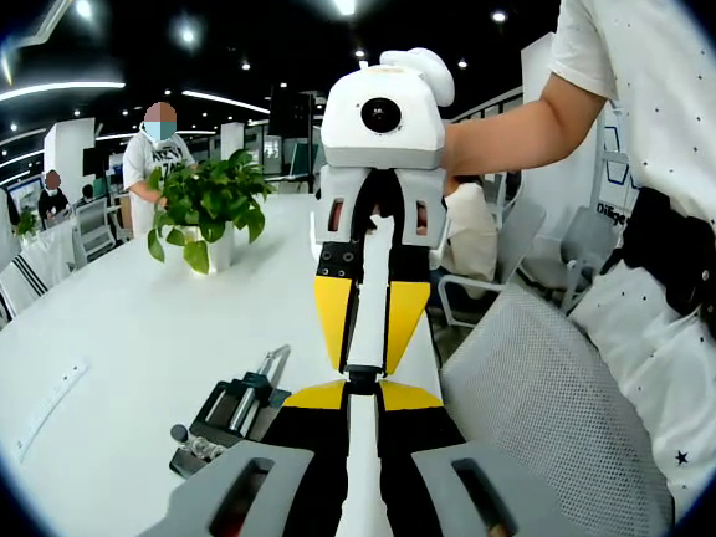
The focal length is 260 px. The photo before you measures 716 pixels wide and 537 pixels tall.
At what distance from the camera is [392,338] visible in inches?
4.84

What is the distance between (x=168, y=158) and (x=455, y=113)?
5.799m

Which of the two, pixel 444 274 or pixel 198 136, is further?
pixel 198 136

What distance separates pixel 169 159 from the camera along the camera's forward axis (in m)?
1.102

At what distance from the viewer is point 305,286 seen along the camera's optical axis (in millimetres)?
568

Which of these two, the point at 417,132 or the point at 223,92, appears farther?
the point at 223,92

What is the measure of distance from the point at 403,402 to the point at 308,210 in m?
1.262

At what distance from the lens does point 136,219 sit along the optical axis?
110.8 cm

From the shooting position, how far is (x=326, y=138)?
15.3 cm

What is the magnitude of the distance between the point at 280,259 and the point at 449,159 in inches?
22.69

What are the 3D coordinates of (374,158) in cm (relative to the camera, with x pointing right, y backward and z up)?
(1.1, -15.9, 7.1)

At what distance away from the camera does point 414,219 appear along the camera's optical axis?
15.1 cm

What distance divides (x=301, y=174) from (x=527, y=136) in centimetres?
178.8

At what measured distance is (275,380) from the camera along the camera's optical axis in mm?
323

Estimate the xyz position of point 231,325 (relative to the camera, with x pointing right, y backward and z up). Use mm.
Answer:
(-226, -426, -101)

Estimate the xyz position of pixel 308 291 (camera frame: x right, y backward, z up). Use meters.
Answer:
(-0.104, -0.551, -0.048)

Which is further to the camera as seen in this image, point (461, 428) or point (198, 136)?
point (198, 136)

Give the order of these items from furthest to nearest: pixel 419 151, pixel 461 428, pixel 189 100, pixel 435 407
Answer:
pixel 189 100
pixel 461 428
pixel 419 151
pixel 435 407

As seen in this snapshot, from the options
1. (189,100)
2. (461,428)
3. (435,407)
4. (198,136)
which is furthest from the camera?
(198,136)

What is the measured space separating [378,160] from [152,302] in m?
0.581

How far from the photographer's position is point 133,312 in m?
0.415

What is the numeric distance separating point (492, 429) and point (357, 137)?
308 mm

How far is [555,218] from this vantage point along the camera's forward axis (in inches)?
76.05
